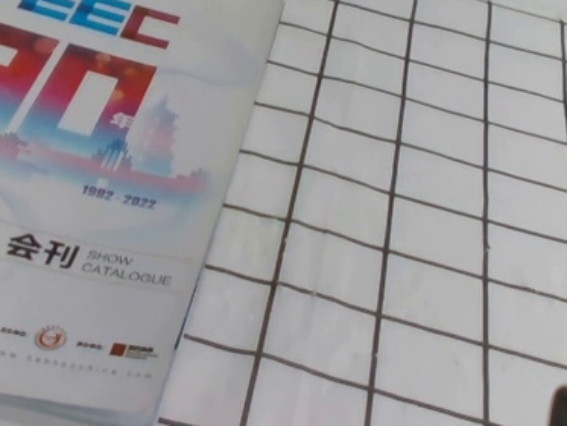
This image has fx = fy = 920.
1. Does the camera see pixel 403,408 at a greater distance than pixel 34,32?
Nope
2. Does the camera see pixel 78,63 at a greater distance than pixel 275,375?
Yep
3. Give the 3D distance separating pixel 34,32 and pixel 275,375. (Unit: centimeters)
23.4
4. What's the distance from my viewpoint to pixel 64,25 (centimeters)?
49.3
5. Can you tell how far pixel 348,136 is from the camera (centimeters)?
48.4
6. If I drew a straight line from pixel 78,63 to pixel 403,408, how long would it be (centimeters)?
24.1
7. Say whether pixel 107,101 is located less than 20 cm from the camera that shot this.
Nope
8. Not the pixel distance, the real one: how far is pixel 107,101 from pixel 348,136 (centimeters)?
12.6
